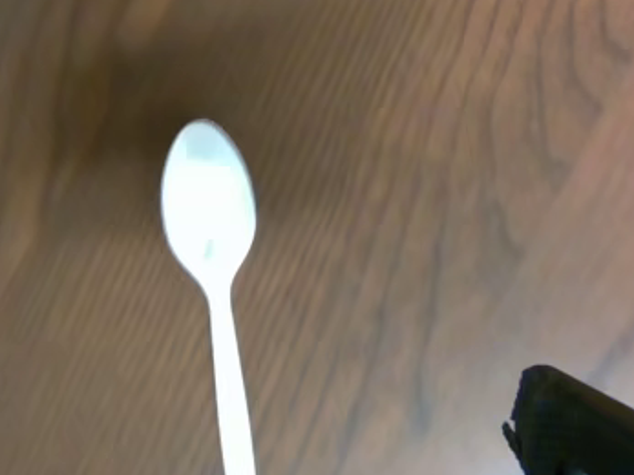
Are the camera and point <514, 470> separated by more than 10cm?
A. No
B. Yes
B.

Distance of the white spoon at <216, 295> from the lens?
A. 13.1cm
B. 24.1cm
B.

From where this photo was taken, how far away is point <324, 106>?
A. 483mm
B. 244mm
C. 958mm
B.

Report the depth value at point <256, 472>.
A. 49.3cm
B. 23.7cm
B.

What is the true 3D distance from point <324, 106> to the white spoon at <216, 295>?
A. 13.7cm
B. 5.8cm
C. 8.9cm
C.

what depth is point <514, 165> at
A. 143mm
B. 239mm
B.

